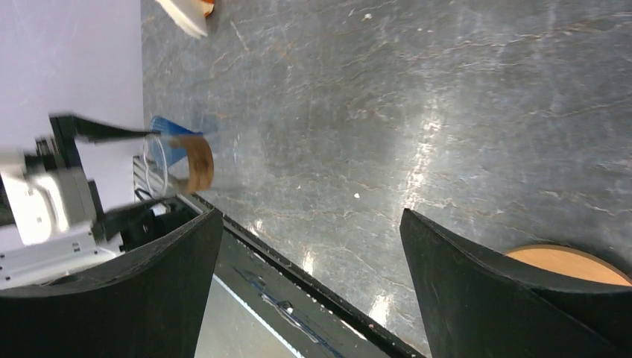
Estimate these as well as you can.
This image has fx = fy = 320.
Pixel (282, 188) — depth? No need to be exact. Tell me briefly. 49 cm from the camera.
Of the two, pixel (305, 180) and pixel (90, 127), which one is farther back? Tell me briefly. Pixel (305, 180) is the more distant one.
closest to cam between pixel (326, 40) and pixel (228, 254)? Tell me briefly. I'd say pixel (326, 40).
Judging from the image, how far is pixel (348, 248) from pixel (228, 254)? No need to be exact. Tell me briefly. Just about 29 cm.
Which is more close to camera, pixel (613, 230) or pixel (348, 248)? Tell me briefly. Looks like pixel (613, 230).
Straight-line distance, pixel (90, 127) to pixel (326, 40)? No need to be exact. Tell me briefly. Roughly 27 cm in a straight line.
